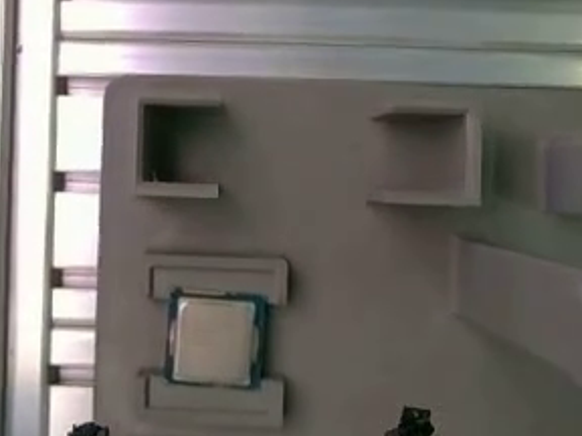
What's the range from the camera to the cpu @ 207,342?
about 12.4 inches
How far is the cpu @ 207,342 from the surface at 463,140?
about 4.9 inches
Calculate the distance from the surface at 47,257 to the grey moulded tray @ 364,291.
about 5.2 inches
I want to know how far the surface at 188,158 is from the surface at 467,180.
about 4.3 inches
i need the depth for the grey moulded tray @ 364,291
about 13.2 inches
depth from camera for the surface at 188,158
about 12.8 inches
Give the 3D distance separating the surface at 326,408 and the surface at 433,164.
about 4.2 inches
depth of the surface at 47,257
about 12.9 inches
